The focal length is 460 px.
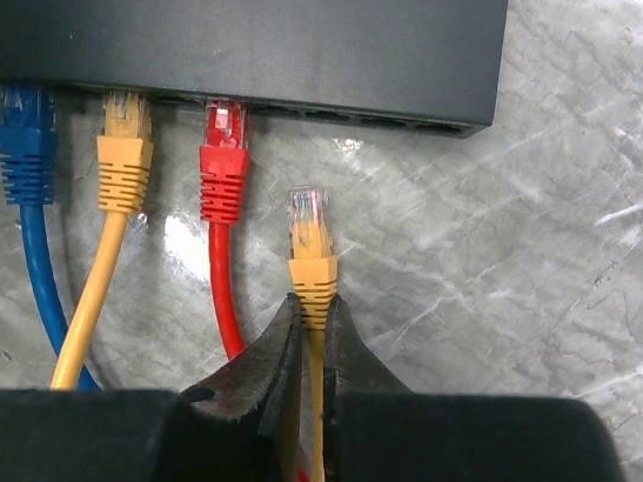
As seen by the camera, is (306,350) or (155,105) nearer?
(306,350)

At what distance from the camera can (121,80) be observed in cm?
12.3

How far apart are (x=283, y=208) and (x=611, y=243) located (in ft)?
0.356

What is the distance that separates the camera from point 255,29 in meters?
0.122

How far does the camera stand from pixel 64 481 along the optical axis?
0.100ft

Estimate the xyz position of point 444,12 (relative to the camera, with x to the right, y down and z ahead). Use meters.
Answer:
(0.032, -0.060, 0.121)

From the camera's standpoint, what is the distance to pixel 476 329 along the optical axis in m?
0.152

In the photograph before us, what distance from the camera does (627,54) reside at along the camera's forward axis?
146 millimetres

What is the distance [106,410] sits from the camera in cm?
3.4

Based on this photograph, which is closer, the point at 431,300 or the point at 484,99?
the point at 484,99

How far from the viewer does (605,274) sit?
0.493ft

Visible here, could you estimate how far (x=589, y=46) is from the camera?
0.146 m

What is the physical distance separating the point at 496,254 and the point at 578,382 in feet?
0.174

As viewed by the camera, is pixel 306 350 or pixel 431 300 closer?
pixel 306 350

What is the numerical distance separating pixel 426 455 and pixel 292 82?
10.9 cm

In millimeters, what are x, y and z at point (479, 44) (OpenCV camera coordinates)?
(42, -52, 122)

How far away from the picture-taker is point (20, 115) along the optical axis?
0.432 ft

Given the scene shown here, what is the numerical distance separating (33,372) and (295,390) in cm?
11.3

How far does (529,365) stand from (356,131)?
0.097 metres

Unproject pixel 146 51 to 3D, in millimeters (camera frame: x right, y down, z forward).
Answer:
(-46, -50, 123)
